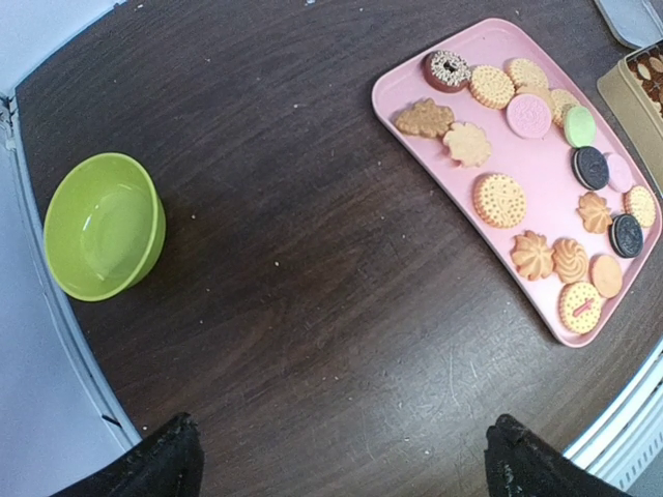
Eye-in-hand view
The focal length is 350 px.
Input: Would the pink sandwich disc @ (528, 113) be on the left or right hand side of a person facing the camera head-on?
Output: left
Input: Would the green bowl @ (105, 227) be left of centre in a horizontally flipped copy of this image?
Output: no
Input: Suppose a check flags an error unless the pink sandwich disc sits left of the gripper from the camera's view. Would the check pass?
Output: no
